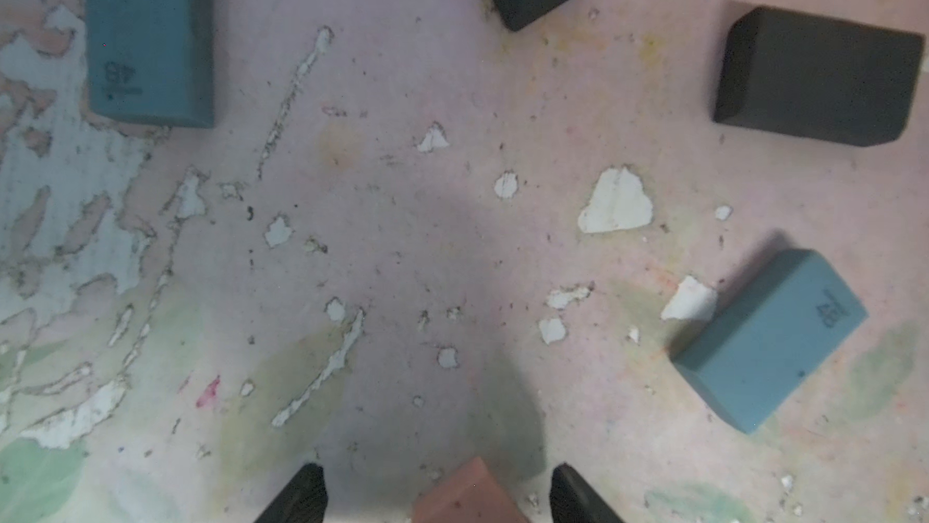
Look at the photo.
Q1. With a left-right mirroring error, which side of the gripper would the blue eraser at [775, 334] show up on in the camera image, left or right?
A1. left

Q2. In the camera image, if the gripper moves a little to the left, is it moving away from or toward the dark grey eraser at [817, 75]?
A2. away from

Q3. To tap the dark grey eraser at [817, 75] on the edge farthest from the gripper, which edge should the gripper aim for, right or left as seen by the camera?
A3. right

